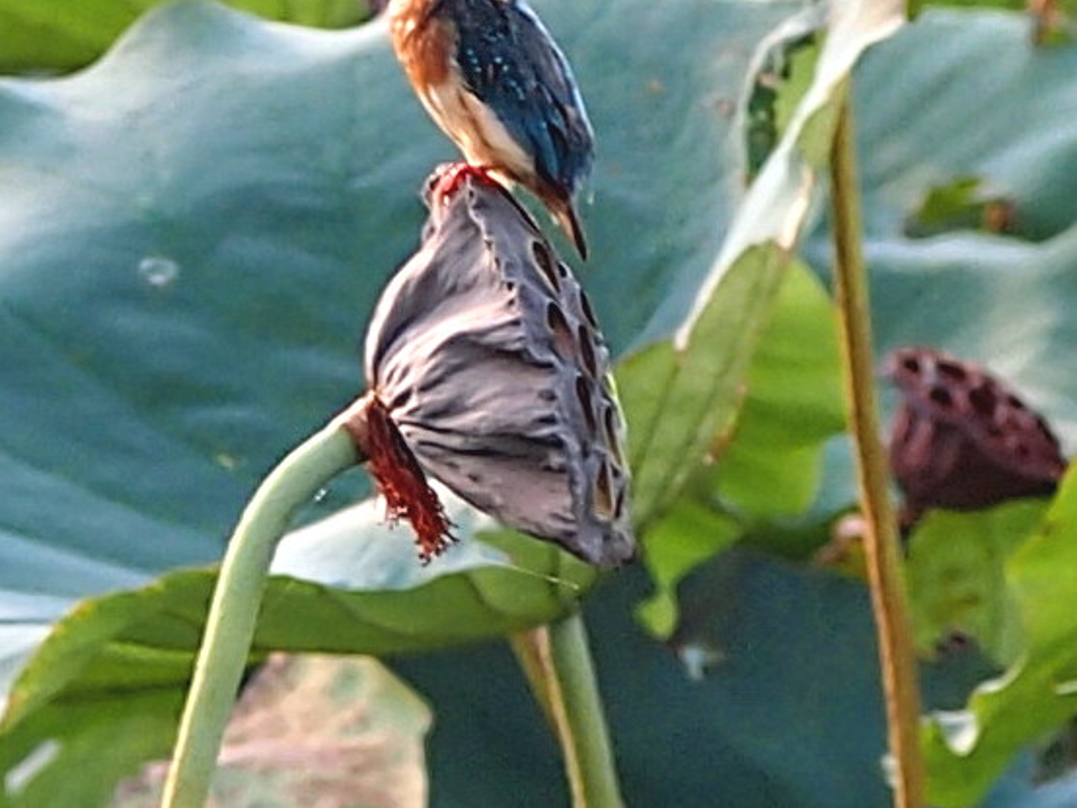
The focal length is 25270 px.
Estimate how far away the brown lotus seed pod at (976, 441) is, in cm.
804.9
